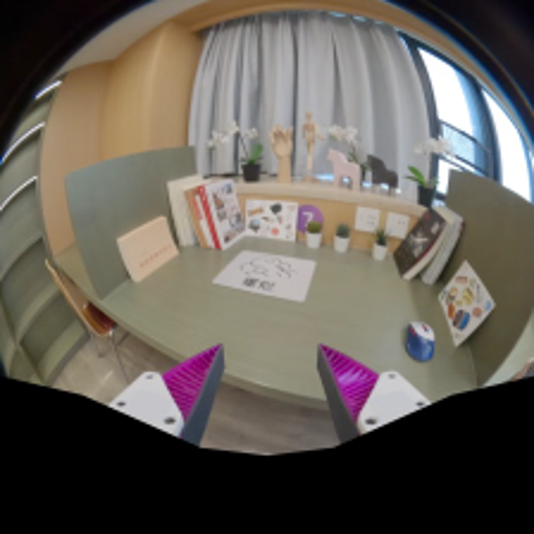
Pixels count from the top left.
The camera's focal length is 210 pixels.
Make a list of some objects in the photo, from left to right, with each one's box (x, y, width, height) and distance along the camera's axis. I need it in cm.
- book: [117, 217, 62, 64]; 61.6 cm
- book: [167, 174, 36, 72]; 75.6 cm
- book: [198, 186, 24, 64]; 69.3 cm
- book: [200, 179, 46, 71]; 75.5 cm
- white orchid plant: [207, 122, 55, 42]; 73.3 cm
- sticker-covered white board: [212, 250, 103, 53]; 60.9 cm
- book: [246, 200, 52, 41]; 81.3 cm
- wooden hand model: [269, 124, 24, 60]; 69.7 cm
- purple round sign: [298, 205, 26, 29]; 75.5 cm
- wooden mannequin figure: [303, 112, 21, 67]; 74.2 cm
- small potted plant: [305, 222, 17, 26]; 73.6 cm
- pink horse figurine: [327, 150, 33, 38]; 69.9 cm
- white orchid plant: [329, 124, 41, 48]; 67.9 cm
- small potted plant: [334, 224, 16, 29]; 71.0 cm
- small potted plant: [372, 229, 17, 31]; 65.0 cm
- book: [393, 207, 55, 72]; 51.3 cm
- blue computer mouse: [405, 322, 29, 40]; 31.8 cm

